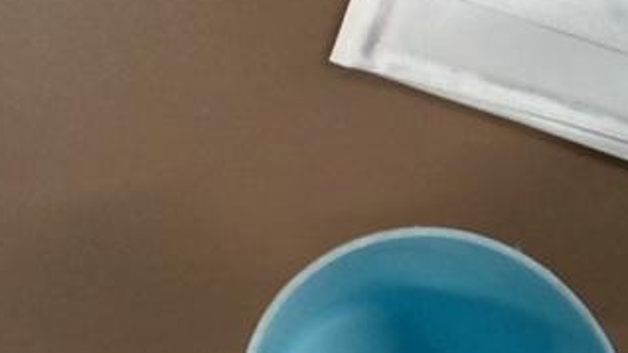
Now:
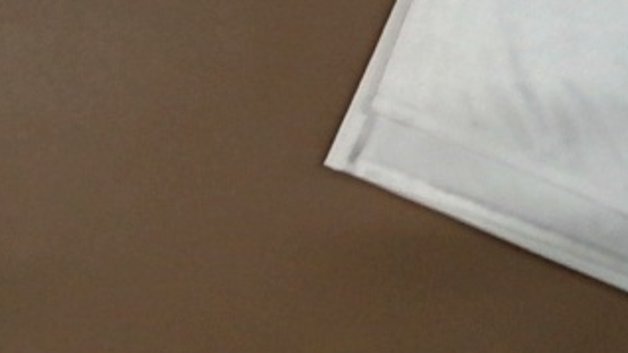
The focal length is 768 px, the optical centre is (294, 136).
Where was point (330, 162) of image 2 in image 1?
[338, 56]
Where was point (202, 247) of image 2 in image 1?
[167, 189]
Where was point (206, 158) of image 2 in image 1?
[161, 65]
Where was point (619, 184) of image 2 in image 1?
out of view
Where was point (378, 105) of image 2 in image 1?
out of view
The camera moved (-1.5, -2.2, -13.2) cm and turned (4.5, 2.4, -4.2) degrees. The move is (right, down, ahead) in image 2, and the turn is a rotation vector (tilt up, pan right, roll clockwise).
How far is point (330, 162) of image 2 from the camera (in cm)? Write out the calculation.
In image 1: (338, 56)
Lens distortion: small
Corrected for the turn = (338, 56) rotated by (-4.5, -2.4, 4.2) degrees = (309, 119)
Shift in y = 119 - 162 = -43 px
Pixels from centre = 119 - 136 = -17 px
Depth = (focal length * move down - pixels from centre * move ahead) / shift = (768 * (-2.2) - (-17) * (-13.2)) / (-43) = (-1689.6 - 224.4) / (-43) = -1914 / (-43) = 44.5 cm
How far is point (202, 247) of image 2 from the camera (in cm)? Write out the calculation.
In image 1: (167, 189)
Lens distortion: small
Corrected for the turn = (167, 189) rotated by (-4.5, -2.4, 4.2) degrees = (127, 240)
Shift in x = 127 - 202 = -75 px
Pixels from centre = 127 - 294 = -167 px
Depth = (focal length * move right - pixels from centre * move ahead) / shift = (768 * (-1.5) - (-167) * (-13.2)) / (-75) = (-1152 - 2204.4) / (-75) = -3356.4 / (-75) = 44.8 cm
